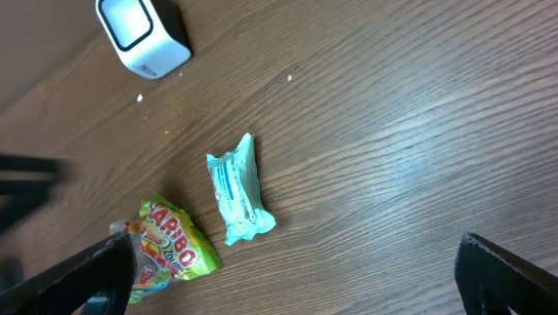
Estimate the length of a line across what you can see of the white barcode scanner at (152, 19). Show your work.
Physical size ≈ 10.6 cm
Edge pixels: (112, 41), (176, 7)
Size in the image = sqrt((176 - 112)^2 + (41 - 7)^2) = 72 px
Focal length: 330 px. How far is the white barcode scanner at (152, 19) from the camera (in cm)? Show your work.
Depth = focal length * physical size / size in the image = 330 * 10.6 / 72 = 48.6 cm
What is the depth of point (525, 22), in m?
0.32
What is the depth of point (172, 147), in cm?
49.5
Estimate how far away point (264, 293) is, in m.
0.40
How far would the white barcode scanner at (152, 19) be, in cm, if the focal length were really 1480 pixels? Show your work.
Depth = focal length * physical size / size in the image = 1480 * 10.6 / 72 = 217.9 cm
